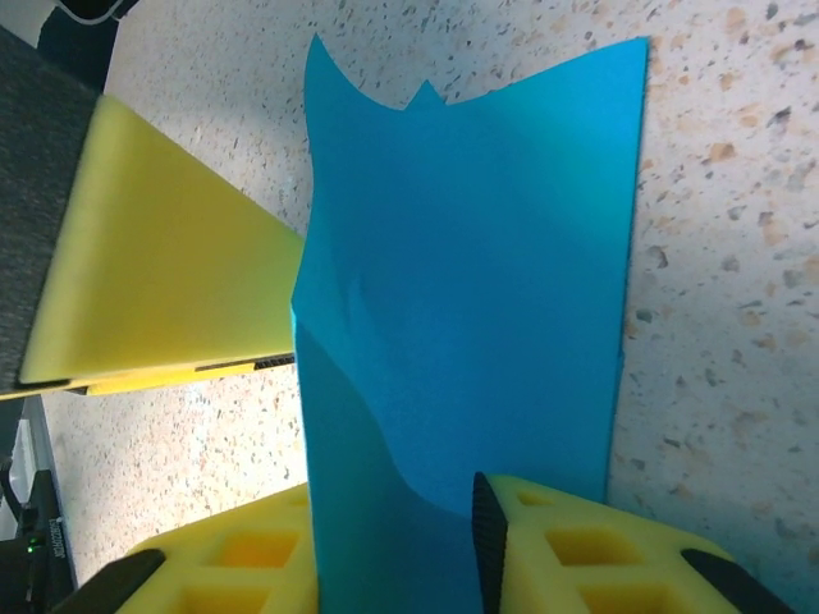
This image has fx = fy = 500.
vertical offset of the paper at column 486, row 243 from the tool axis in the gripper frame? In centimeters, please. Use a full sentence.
The TCP, moving up or down in the gripper frame to center on the paper at column 486, row 243, needs to go 3.6 cm up.
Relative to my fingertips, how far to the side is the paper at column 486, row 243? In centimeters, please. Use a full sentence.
The lateral offset of the paper at column 486, row 243 from the gripper fingertips is 1.5 cm right.
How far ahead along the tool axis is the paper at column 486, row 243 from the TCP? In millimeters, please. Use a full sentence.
For the fingertips to be even with the paper at column 486, row 243, the arm must advance 39 mm.
